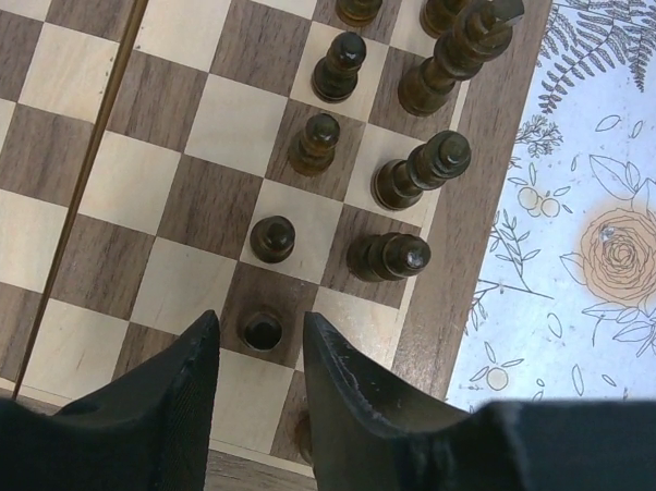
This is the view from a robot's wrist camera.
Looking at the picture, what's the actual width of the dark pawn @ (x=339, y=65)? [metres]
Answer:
0.013 metres
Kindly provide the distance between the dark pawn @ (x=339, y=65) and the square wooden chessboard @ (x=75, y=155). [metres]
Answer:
0.094 metres
